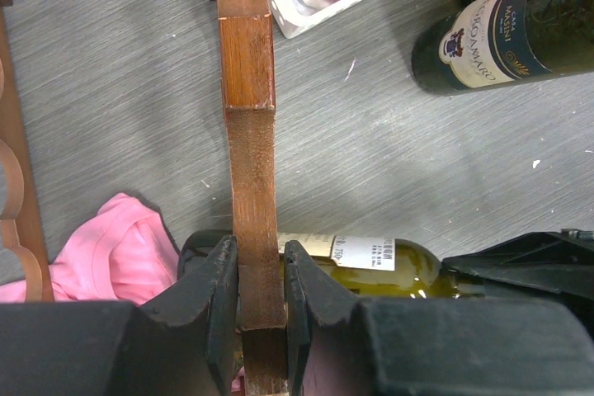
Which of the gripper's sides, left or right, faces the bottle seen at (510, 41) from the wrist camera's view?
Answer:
Right
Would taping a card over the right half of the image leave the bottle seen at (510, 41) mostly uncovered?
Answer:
No
